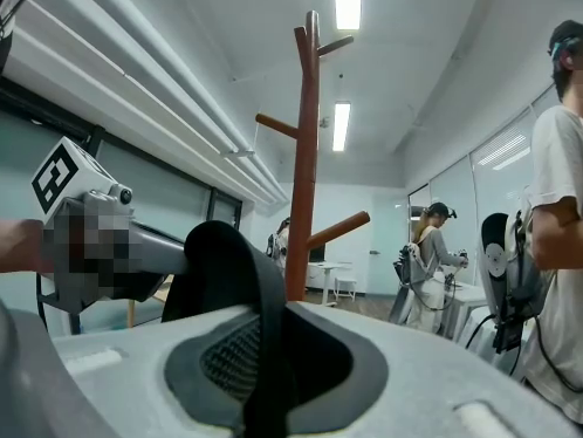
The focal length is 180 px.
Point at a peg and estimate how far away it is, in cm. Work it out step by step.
Pixel: (343, 228)
Edge pixels: (307, 245), (368, 215)
Apparent size = √((368 - 307)² + (245 - 215)²) = 68 px
Actual size ≈ 9.1 cm
Distance from the camera = focal length · actual size / apparent size = 180 · 9.1 / 68 = 24.1 cm
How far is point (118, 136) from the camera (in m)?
1.169
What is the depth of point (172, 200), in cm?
199.1
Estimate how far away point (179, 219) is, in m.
2.140
